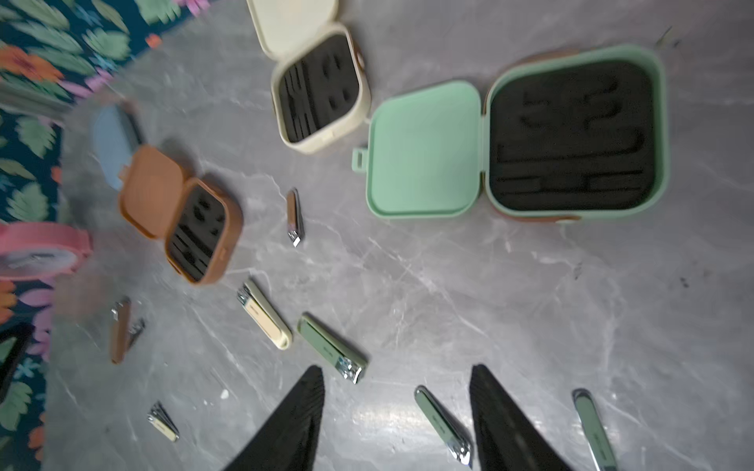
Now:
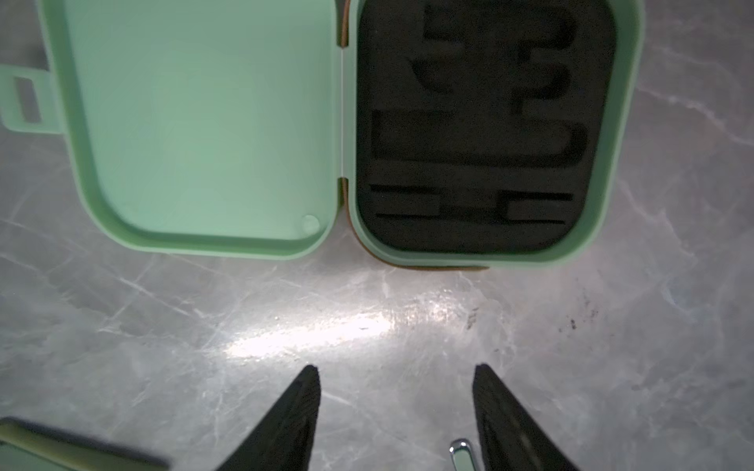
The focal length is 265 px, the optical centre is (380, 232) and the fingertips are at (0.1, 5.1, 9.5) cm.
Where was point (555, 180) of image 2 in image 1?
[625, 162]
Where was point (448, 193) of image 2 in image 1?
[546, 178]
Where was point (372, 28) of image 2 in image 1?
[497, 105]
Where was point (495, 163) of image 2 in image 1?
[575, 156]
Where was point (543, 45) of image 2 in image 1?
[600, 93]
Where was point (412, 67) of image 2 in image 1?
[520, 119]
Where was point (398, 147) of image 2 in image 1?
[513, 158]
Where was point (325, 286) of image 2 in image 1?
[469, 244]
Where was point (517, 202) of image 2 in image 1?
[597, 178]
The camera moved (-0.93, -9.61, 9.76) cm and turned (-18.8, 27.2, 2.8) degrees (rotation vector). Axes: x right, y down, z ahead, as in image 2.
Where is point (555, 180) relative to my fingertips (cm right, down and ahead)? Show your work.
In image 1: (625, 162)
Lens distortion: small
Without the rotation = (625, 162) rotated by (18.8, -27.2, -2.8) degrees = (465, 81)
Shift in y = 81 - 180 = -99 px
Pixels from centre = 81 - 232 = -151 px
Depth = (focal length · move down - pixels from centre · move ahead) / shift = (265 · (-9.61) - (-151) · 9.76) / (-99) = (-2546.65 - (-1473.76)) / (-99) = -1072.89 / (-99) = 10.8 cm
Right of the camera = (x - centre x) · depth / focal length = (555 - 380) · 10.8 / 265 = 7.1 cm
Down from the camera = (y - centre y) · depth / focal length = (180 - 232) · 10.8 / 265 = -2.1 cm
From the fingertips = (right, down, depth) - fingertips = (7.1, -2.1, 10.8) - (0.1, 5.1, 9.5) = (7.0, -7.2, 1.3) cm
If I closed now, would that point be between the fingertips? no
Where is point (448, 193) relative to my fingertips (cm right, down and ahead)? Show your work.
In image 1: (546, 178)
Lens distortion: small
Without the rotation = (546, 178) rotated by (18.8, -27.2, -2.8) degrees = (407, 88)
Shift in y = 88 - 193 = -105 px
Pixels from centre = 88 - 232 = -144 px
Depth = (focal length · move down - pixels from centre · move ahead) / shift = (265 · (-9.61) - (-144) · 9.76) / (-105) = (-2546.65 - (-1405.44)) / (-105) = -1141.21 / (-105) = 10.9 cm
Right of the camera = (x - centre x) · depth / focal length = (448 - 380) · 10.9 / 265 = 2.8 cm
Down from the camera = (y - centre y) · depth / focal length = (193 - 232) · 10.9 / 265 = -1.6 cm
From the fingertips = (right, down, depth) - fingertips = (2.8, -1.6, 10.9) - (0.1, 5.1, 9.5) = (2.7, -6.7, 1.4) cm
If I closed now, would that point be between the fingertips? no
